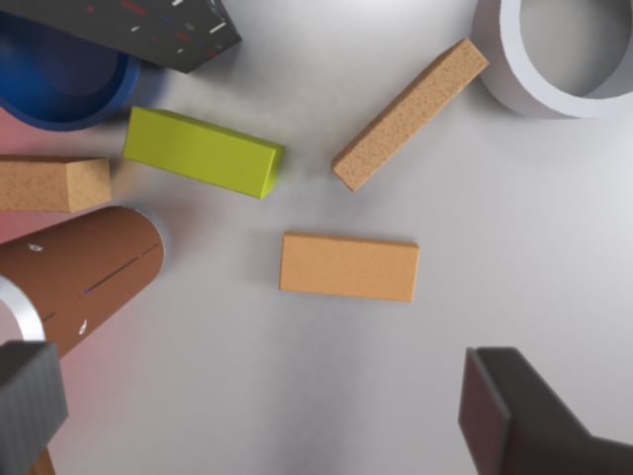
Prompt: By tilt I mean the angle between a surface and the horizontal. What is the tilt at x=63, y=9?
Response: About 90°

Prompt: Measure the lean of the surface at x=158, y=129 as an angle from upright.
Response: About 90°

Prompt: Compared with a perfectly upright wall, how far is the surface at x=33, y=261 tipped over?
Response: About 0°

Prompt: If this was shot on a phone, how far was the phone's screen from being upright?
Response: About 77°

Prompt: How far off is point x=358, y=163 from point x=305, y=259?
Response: About 79 millimetres

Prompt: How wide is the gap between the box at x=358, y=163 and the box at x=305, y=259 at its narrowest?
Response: About 34 millimetres

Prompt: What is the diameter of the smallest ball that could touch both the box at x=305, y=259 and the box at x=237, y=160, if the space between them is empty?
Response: About 26 millimetres

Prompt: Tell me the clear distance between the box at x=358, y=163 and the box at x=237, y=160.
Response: About 27 millimetres

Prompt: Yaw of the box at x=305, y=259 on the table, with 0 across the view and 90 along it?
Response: About 5°

